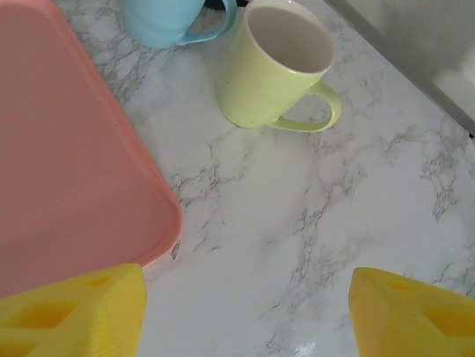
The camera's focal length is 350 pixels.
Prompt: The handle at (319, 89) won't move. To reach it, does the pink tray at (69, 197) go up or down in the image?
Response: up

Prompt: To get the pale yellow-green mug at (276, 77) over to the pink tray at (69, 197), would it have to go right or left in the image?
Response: left

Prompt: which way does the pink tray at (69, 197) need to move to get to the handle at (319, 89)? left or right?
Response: right

